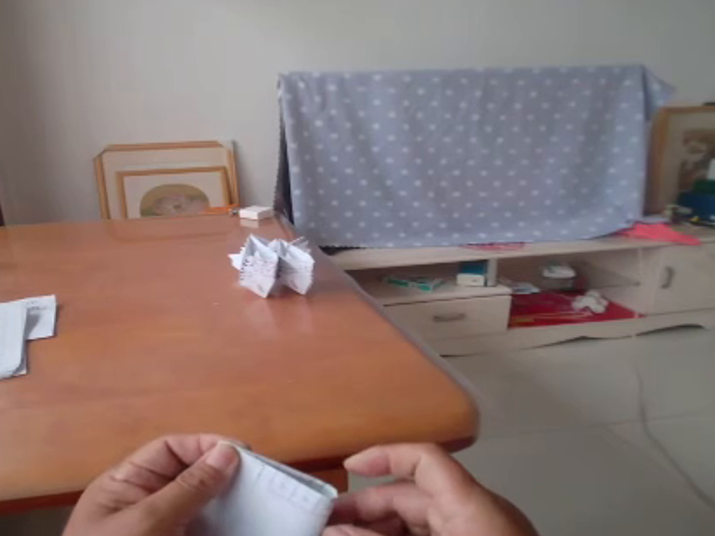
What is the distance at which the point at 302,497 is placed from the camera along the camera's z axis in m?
0.299

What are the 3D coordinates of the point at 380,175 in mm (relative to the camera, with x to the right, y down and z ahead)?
(62, -426, 1917)

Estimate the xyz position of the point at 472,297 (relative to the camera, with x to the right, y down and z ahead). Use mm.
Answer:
(318, 107, 1741)

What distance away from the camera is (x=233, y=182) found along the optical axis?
1950 mm

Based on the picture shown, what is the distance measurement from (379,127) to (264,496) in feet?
5.640

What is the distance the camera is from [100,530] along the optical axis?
260mm

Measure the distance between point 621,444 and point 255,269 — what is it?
137.0 centimetres

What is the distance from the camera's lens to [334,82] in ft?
5.606

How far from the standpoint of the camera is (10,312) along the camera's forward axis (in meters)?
0.762

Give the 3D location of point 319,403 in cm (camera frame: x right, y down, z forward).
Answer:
(-4.5, 18.1, 58.2)

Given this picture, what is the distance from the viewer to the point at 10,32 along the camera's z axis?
157.0 centimetres

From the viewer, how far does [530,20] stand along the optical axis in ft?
6.881

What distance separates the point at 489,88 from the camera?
1.925 m

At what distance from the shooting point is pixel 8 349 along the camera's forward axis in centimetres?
65.9
